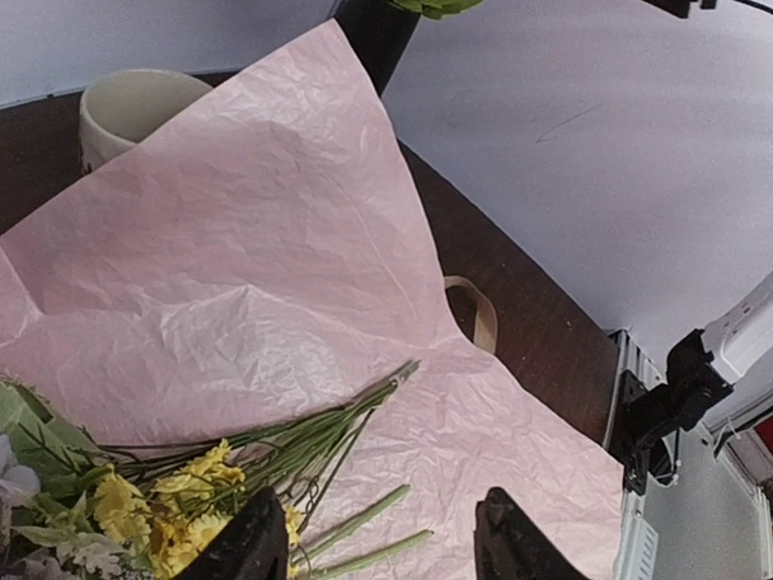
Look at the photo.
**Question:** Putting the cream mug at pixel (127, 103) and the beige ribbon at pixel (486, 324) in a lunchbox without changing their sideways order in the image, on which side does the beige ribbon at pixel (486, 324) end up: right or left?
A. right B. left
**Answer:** A. right

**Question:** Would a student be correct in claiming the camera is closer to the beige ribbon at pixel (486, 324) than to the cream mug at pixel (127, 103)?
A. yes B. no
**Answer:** B. no

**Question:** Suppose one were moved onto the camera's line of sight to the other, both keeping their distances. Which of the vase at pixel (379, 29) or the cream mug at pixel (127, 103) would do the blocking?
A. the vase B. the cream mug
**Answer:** B. the cream mug

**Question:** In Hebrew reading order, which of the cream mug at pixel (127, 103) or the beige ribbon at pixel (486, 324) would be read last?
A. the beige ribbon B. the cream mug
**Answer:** B. the cream mug

